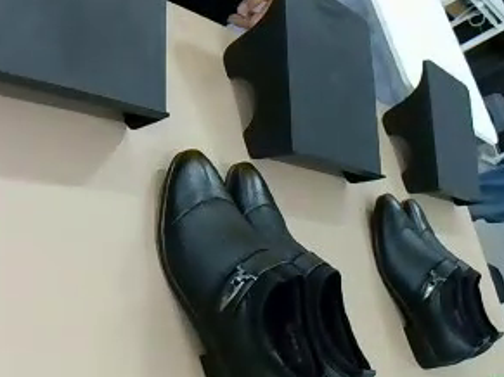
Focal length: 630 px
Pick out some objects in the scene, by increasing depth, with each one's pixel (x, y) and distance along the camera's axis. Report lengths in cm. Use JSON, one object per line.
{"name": "black leather shoe", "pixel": [425, 284], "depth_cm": 87.1}
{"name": "black leather shoe", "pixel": [480, 327], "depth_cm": 89.0}

